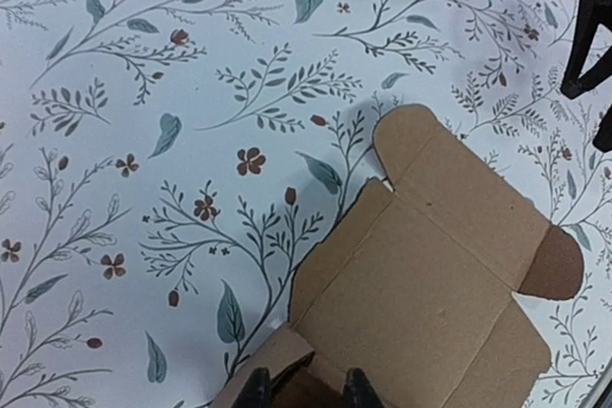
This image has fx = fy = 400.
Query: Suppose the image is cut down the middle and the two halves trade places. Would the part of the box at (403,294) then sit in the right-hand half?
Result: no
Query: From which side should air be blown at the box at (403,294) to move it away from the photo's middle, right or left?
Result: left
